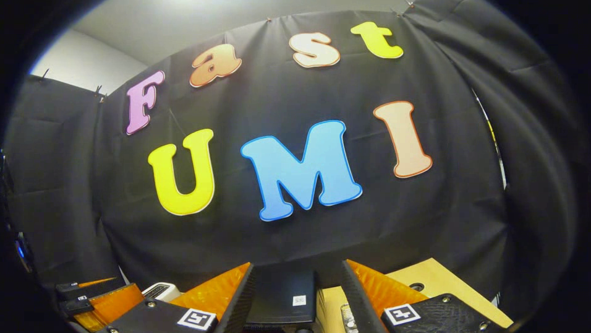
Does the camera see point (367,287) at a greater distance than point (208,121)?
nope
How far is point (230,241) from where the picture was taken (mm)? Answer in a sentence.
The depth is 583 millimeters.
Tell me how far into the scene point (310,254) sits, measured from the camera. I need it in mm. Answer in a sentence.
It's 567 millimeters away.
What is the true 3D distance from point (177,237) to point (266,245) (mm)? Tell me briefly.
Estimated: 335 millimeters.
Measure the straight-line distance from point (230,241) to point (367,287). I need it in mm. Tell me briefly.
Approximately 591 millimeters.
